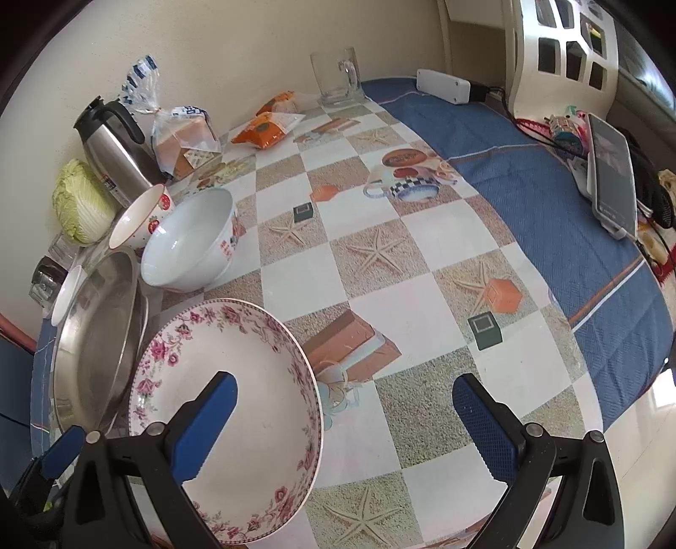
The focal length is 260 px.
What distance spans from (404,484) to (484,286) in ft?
0.48

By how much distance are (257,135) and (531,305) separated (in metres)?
0.41

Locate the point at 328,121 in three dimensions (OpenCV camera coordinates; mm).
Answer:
(-22, -287, 352)

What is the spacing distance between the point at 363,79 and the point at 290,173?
379 mm

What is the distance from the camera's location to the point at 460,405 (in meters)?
0.10

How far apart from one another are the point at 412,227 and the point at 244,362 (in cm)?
17.5

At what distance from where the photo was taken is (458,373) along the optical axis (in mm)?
150

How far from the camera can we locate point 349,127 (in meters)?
0.33

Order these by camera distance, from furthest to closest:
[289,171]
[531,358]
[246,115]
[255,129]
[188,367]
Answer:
[246,115]
[255,129]
[289,171]
[188,367]
[531,358]

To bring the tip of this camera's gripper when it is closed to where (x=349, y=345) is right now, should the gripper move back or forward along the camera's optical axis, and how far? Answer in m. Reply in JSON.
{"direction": "forward", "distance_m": 0.048}

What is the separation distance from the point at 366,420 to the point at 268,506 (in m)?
0.09

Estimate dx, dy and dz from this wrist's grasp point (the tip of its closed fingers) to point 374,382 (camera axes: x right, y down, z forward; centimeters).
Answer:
(1.9, 1.8, 3.2)

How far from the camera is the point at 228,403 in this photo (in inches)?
3.73

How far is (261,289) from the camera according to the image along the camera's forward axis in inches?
8.50

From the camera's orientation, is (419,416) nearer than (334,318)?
Yes

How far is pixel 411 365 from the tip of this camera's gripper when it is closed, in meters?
0.05

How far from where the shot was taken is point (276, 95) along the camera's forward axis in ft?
1.41

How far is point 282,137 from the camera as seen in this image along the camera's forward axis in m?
0.34

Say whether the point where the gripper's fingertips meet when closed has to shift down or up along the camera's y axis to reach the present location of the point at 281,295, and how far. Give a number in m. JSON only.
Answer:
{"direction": "up", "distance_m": 0.038}

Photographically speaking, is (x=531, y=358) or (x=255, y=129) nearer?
(x=531, y=358)

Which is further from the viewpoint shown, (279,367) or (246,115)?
(246,115)

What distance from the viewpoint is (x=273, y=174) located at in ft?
0.99

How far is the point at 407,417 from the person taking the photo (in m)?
0.14

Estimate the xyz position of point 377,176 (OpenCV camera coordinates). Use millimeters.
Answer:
(38, -130, 255)

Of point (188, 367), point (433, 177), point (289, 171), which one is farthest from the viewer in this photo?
point (289, 171)

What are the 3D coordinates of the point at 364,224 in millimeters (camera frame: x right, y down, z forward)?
(19, -65, 225)

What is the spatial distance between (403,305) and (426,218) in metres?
0.09
